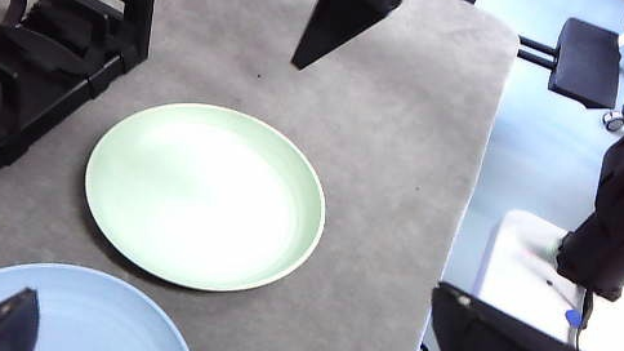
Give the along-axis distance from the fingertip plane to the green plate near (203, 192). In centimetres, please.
~35.8 cm
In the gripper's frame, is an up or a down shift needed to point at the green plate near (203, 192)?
down
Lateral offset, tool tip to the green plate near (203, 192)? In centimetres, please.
left 2.9 cm
